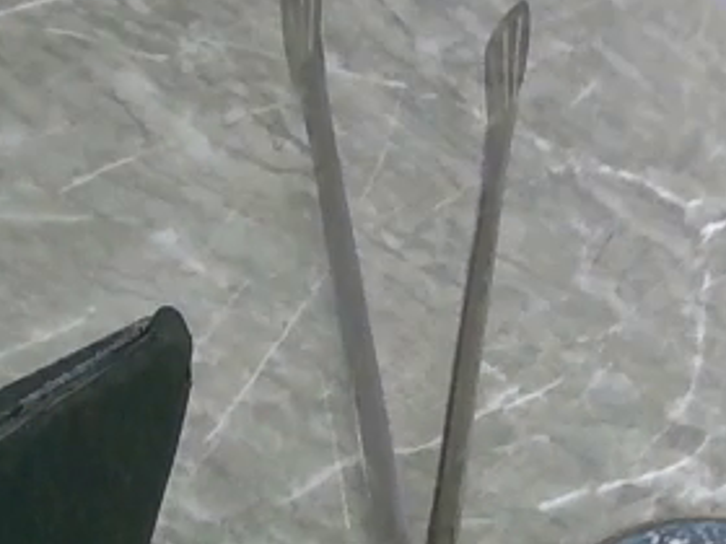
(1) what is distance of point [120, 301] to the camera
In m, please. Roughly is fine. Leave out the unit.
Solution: 0.38
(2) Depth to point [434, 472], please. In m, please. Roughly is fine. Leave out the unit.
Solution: 0.39
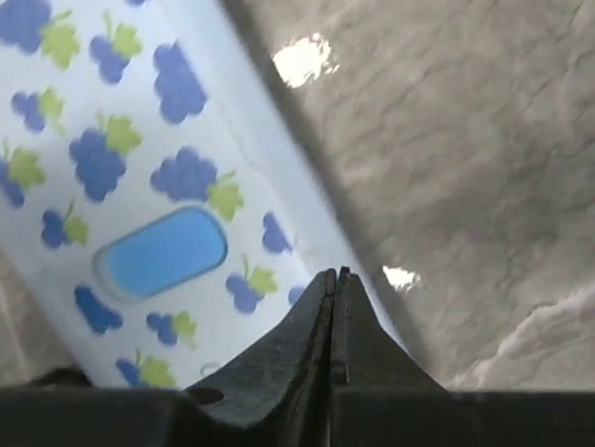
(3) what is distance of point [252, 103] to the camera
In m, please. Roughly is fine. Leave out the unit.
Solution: 0.16
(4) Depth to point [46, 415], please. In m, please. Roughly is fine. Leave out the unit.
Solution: 0.04
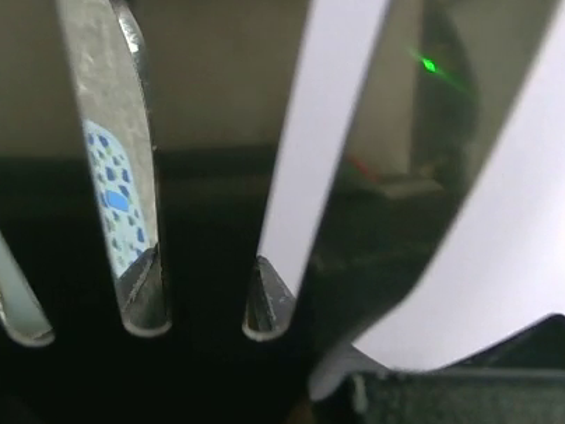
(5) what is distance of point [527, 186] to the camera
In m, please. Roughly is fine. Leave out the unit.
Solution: 0.79
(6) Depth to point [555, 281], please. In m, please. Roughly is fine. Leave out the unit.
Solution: 0.78
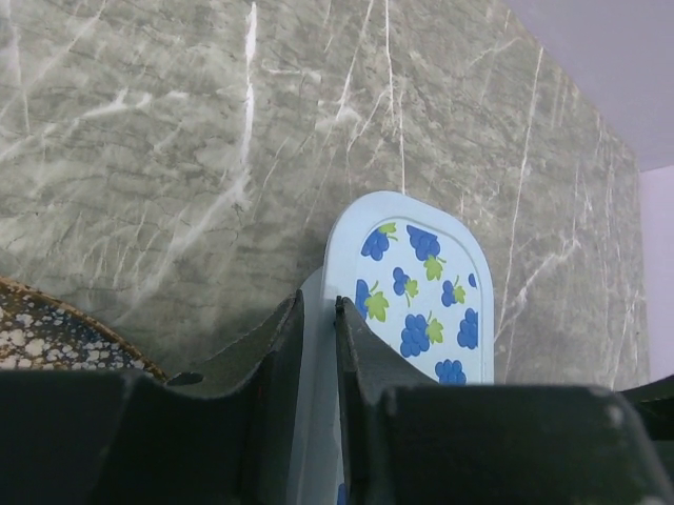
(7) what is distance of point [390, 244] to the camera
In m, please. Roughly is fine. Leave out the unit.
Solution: 0.18
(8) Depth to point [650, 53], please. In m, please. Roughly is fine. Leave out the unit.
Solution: 0.42
